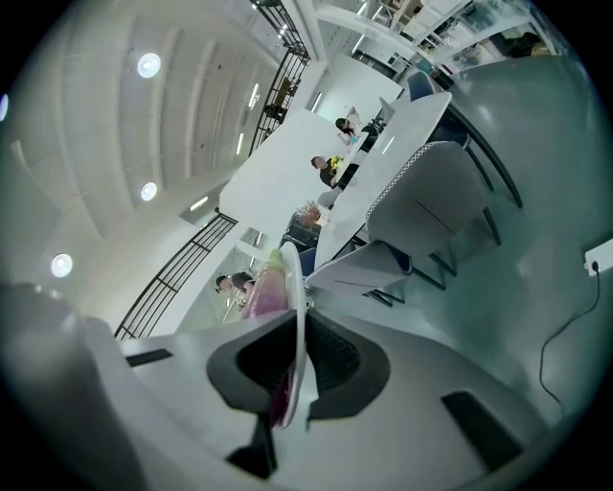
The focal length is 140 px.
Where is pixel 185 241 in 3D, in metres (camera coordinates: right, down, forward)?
(-4.017, -0.054, 4.018)

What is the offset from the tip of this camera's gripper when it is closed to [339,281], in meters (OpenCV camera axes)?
(0.172, 0.137, 0.582)

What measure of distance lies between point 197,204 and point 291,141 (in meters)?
5.096

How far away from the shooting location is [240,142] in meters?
6.788

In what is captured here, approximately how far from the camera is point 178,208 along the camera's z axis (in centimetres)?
451.4

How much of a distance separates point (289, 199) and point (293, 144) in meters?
1.538

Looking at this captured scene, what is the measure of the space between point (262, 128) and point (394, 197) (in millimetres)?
6043

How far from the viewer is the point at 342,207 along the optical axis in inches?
40.29

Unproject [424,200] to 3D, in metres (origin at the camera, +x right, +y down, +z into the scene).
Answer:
(0.332, -0.117, 0.330)

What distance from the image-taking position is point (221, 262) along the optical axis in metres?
4.123

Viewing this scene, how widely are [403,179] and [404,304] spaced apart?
46.58 inches

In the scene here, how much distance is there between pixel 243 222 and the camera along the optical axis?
5150 millimetres

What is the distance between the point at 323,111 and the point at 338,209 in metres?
5.424

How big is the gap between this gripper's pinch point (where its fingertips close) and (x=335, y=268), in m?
0.503

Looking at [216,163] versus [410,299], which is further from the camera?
[216,163]

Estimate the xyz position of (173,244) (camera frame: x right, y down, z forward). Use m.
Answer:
(-4.311, 0.041, 3.769)

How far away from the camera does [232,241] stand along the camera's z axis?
4.638m

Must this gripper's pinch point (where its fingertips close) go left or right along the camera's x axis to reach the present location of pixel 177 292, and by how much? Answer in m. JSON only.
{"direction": "left", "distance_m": 3.443}

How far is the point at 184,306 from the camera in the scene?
9.657 ft

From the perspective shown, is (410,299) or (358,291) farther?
(410,299)

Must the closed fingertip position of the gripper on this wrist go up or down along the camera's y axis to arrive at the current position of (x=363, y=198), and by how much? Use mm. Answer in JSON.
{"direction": "up", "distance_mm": 285}

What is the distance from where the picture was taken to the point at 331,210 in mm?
1298

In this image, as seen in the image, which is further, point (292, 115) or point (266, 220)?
point (266, 220)

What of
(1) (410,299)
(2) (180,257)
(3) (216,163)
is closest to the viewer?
(1) (410,299)

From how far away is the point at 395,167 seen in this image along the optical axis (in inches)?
20.45

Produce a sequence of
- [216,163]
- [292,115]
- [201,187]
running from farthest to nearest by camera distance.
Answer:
[216,163], [201,187], [292,115]

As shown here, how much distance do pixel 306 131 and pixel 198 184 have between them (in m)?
5.640
